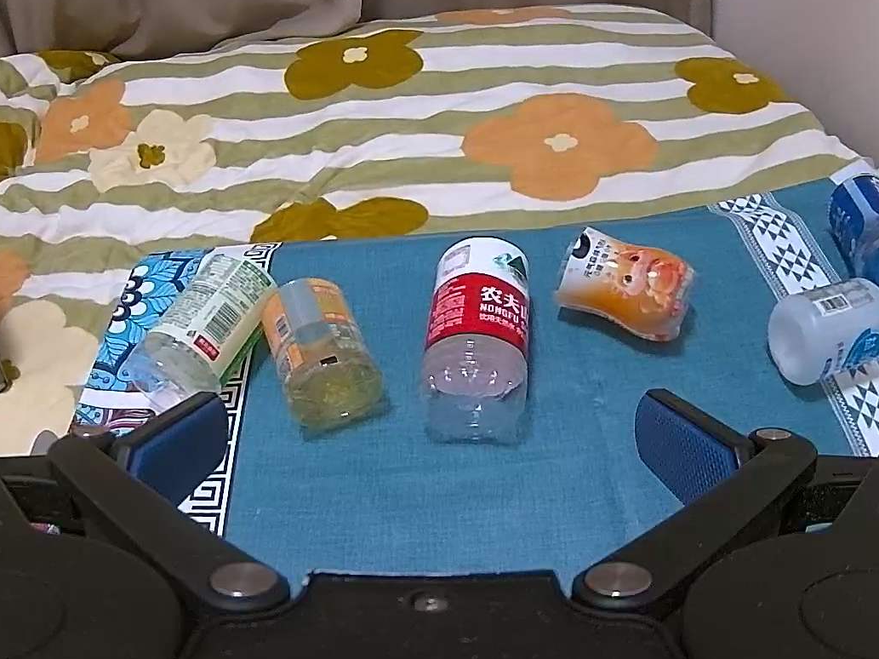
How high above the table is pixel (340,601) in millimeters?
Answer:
262
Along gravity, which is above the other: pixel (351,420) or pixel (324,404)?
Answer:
pixel (324,404)
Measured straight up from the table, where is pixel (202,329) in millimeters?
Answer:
56
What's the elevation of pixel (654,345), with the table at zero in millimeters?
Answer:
0
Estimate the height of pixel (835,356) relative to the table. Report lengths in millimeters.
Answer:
42
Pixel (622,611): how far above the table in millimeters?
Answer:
261
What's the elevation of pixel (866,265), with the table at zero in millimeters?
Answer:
30
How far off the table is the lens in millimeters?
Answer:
327
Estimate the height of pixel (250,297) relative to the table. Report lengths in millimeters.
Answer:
47
